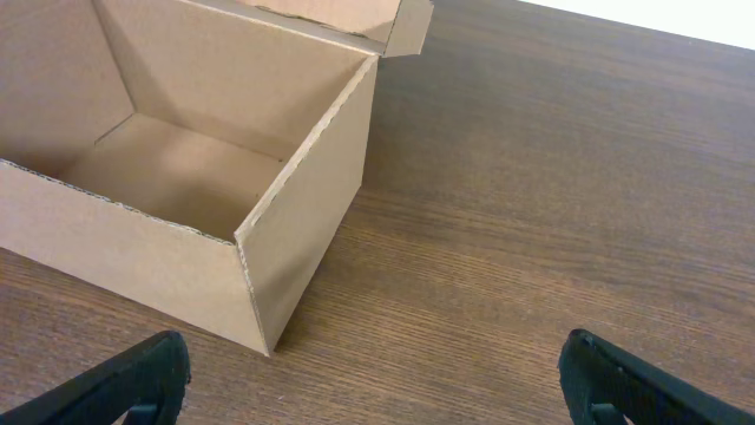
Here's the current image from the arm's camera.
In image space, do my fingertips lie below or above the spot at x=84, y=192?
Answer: The fingertips appear below the spot at x=84, y=192 in the image.
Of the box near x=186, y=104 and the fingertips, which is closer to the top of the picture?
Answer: The box near x=186, y=104 is nearer the top of the picture than the fingertips.
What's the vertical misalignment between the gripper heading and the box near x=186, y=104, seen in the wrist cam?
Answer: Approximately 0.9 inches up.
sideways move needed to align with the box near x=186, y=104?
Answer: Approximately 5.3 inches to the left.
